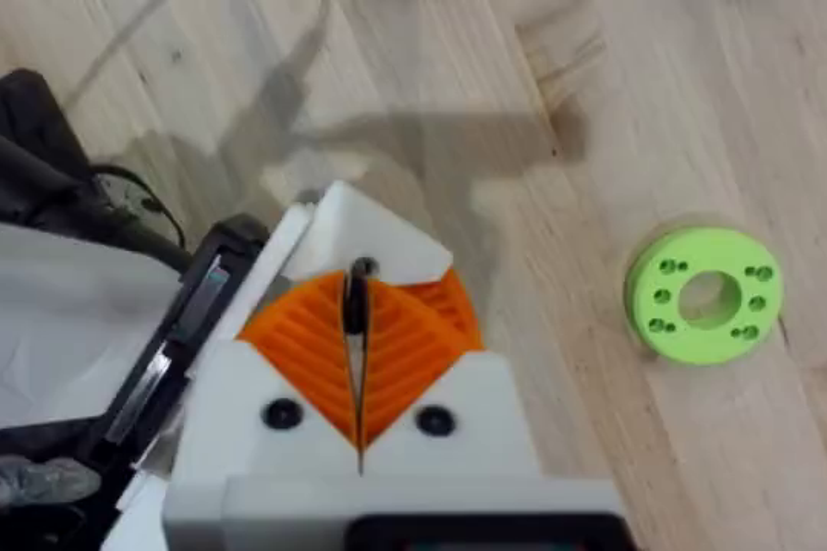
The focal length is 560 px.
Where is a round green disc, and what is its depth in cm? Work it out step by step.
Position in the image: (705, 334)
Edges: (703, 228), (703, 363)
Size in the image = 363 - 228 = 135 px
Physical size ≈ 8.8 cm
Depth = focal length × physical size / size in the image = 560 × 8.8 / 135 = 36.5 cm
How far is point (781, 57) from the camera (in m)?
0.34
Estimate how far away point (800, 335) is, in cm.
37.3
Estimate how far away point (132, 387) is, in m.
0.19
